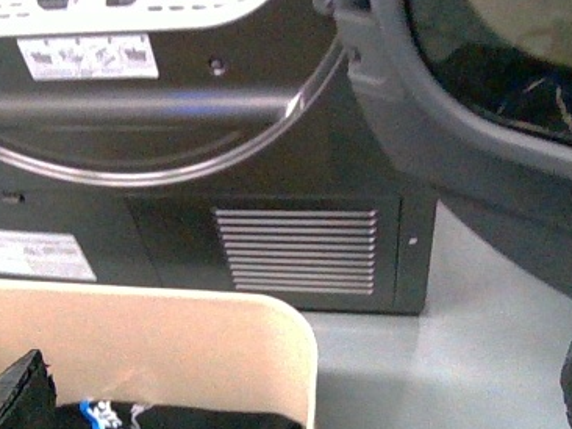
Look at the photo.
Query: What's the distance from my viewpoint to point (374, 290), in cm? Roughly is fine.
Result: 65
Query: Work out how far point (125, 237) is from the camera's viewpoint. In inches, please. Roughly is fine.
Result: 25
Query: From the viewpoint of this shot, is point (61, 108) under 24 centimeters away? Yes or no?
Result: no
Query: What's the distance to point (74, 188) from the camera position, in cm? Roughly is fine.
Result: 59
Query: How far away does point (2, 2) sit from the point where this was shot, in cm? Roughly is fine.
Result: 52
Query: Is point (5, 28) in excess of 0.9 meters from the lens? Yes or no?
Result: no
